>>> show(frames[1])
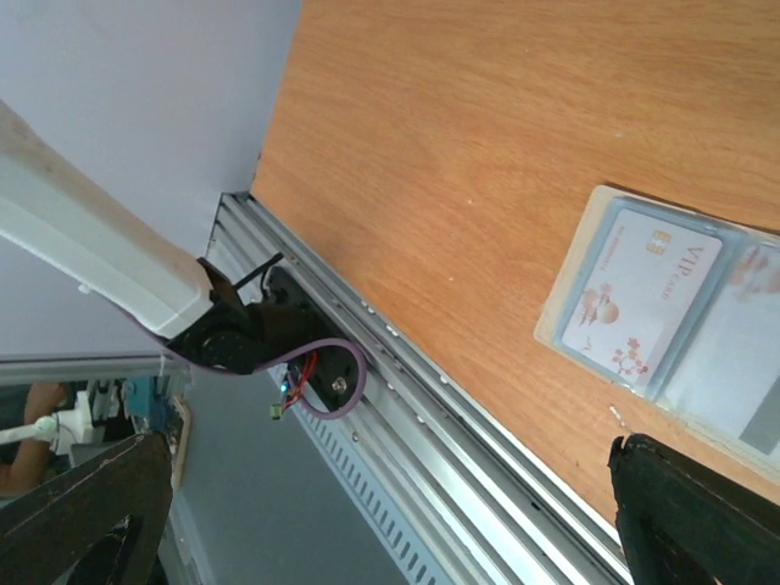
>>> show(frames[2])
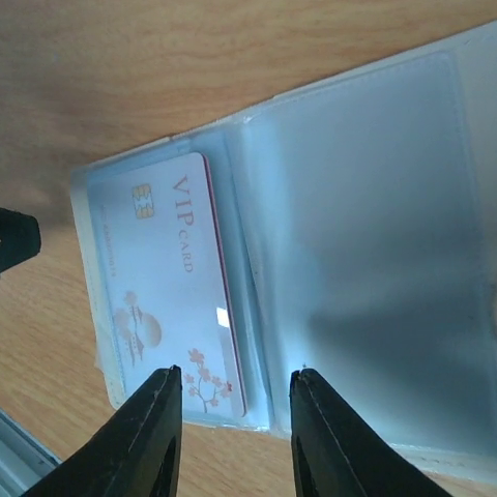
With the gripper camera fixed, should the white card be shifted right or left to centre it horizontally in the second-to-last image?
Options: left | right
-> left
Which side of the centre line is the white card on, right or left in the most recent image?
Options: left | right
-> left
